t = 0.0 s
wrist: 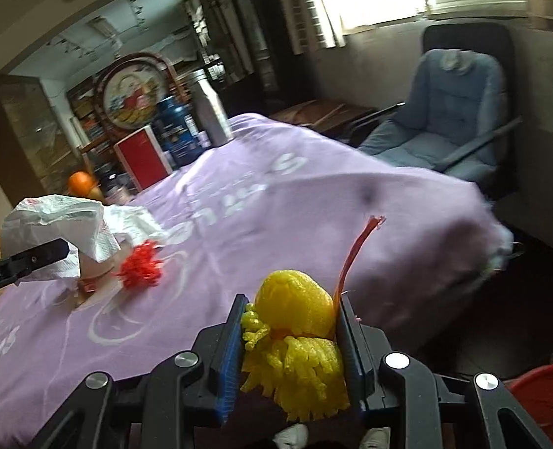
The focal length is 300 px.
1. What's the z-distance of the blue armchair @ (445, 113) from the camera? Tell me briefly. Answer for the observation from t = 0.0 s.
Somewhere near 881 mm.
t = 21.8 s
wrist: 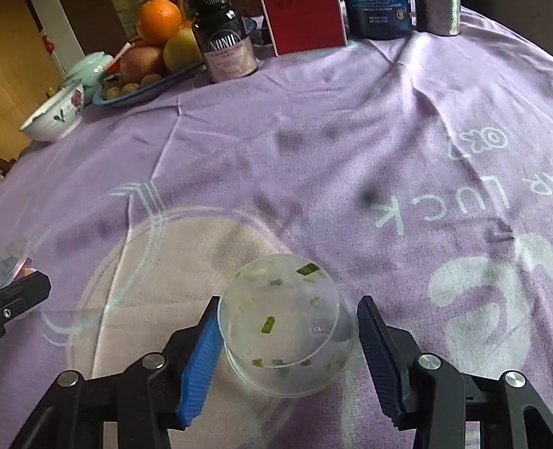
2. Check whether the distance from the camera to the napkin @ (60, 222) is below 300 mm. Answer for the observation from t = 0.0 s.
Yep
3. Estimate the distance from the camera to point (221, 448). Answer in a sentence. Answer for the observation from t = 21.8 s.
That's 101 mm.
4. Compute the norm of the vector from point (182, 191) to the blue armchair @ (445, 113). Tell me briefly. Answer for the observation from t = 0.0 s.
approx 880 mm
